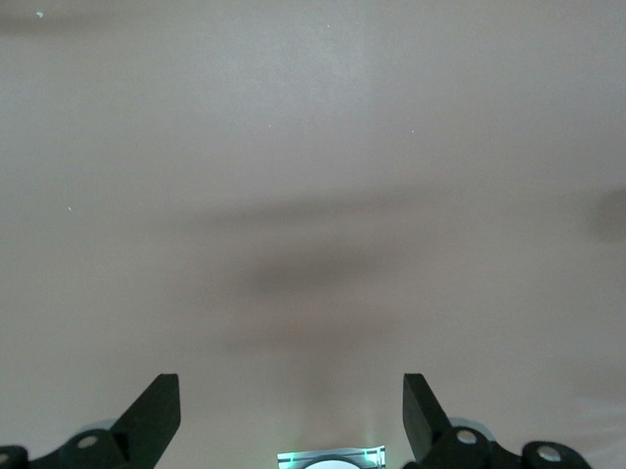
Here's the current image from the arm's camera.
Depth estimate for the surface at 356,403, please.
(A) 65.5 centimetres (B) 44.5 centimetres
(A) 65.5 centimetres
What's the extra depth of the surface at 437,365 beyond the surface at 425,444?
(A) 26.3 centimetres (B) 102.3 centimetres (C) 51.8 centimetres (D) 201.8 centimetres
(C) 51.8 centimetres
Tell me the distance from the camera to the surface at 415,342.
(A) 62.0 centimetres (B) 110.3 centimetres (C) 196.3 centimetres
(A) 62.0 centimetres
The surface at 12,337 closer than 50 centimetres to the lens?
(A) No (B) Yes
(A) No
From this vantage point, how far off is the surface at 208,332?
(A) 60.4 centimetres (B) 37.1 centimetres
(A) 60.4 centimetres
Give me the depth of the surface at 387,365.
(A) 92.1 centimetres (B) 63.3 centimetres (C) 43.5 centimetres (D) 134.1 centimetres
(B) 63.3 centimetres
